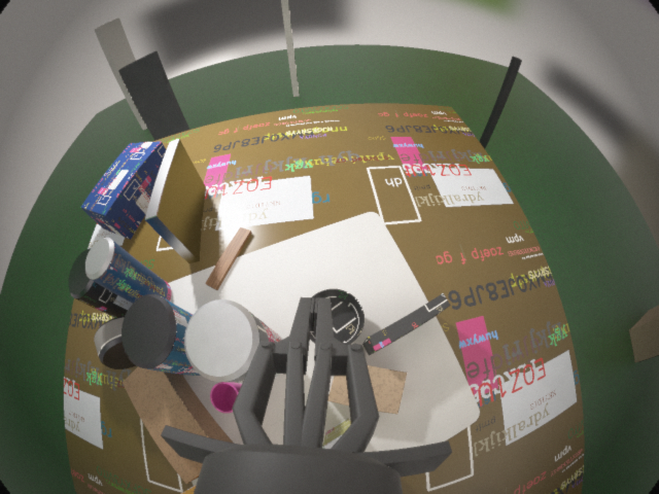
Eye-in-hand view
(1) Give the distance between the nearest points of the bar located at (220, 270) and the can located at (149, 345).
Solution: 4.5 cm
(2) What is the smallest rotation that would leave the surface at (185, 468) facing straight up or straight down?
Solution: 0 deg
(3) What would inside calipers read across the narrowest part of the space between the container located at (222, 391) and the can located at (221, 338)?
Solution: 1.0 cm
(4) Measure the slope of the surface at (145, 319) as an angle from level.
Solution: 0 deg
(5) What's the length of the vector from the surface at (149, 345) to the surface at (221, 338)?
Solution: 8.3 cm
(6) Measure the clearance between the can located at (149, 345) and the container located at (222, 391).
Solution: 2.7 cm
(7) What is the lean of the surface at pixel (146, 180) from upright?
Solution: 0 deg
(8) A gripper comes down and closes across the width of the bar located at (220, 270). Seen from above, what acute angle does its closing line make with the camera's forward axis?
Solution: 68 deg
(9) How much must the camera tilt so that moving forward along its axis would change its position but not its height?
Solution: 61 deg
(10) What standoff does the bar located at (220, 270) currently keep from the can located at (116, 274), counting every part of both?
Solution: 5.9 cm
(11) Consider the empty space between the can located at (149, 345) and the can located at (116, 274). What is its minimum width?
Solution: 4.2 cm
